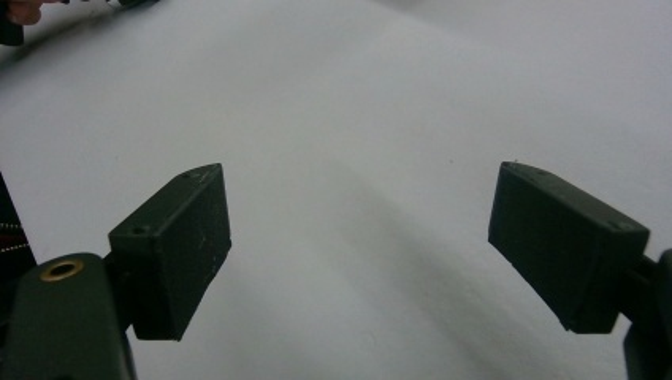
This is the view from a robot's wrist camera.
Q1. Compute the depth of the surface at <43, 72> in camera coordinates. In centimetres, please.
A1. 31.2 centimetres

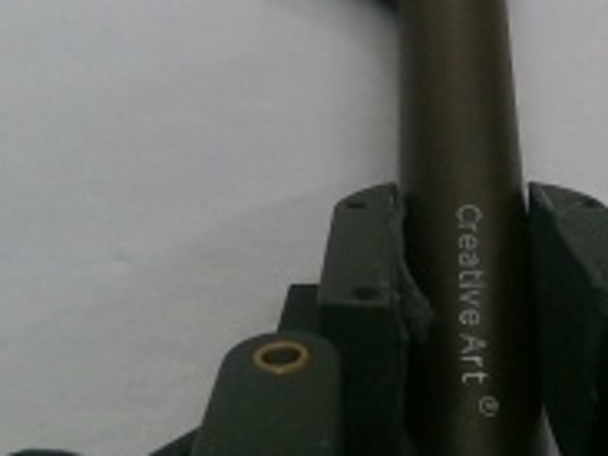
Q2. Compute the depth of the surface at <150, 401> in camera coordinates. In centimetres, please.
A2. 10.7 centimetres

